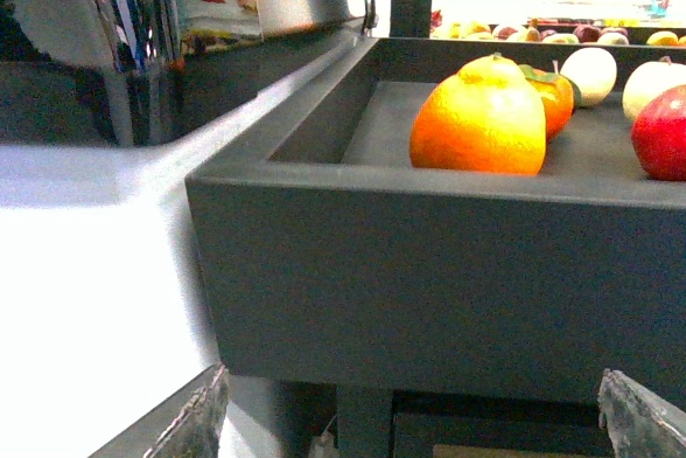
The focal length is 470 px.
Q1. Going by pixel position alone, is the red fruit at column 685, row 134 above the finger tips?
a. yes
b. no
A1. a.

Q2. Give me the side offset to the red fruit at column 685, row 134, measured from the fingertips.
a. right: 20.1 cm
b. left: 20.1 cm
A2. a.

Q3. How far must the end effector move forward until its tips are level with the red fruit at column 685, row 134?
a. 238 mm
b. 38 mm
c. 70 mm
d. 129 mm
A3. a.

